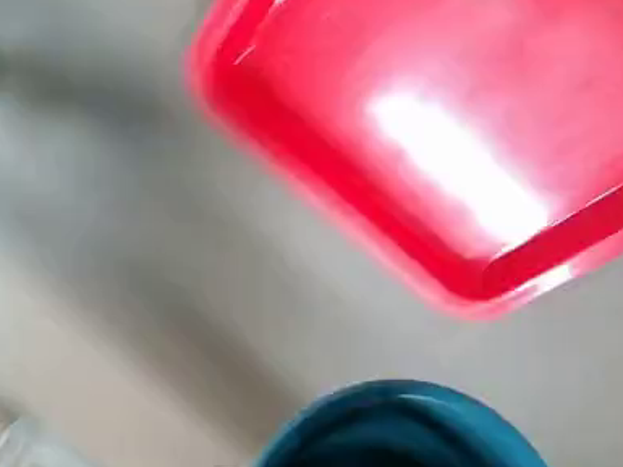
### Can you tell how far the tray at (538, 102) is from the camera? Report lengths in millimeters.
Somewhere near 353 millimeters.

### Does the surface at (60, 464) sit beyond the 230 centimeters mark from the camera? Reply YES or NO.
NO

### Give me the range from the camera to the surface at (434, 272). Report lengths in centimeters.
I'd estimate 43.1 centimeters.

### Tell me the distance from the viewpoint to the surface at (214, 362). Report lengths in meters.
Looks like 0.650 meters.

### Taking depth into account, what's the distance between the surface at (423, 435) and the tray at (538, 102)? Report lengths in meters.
About 0.246 meters.

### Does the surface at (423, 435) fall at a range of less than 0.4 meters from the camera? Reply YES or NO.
YES

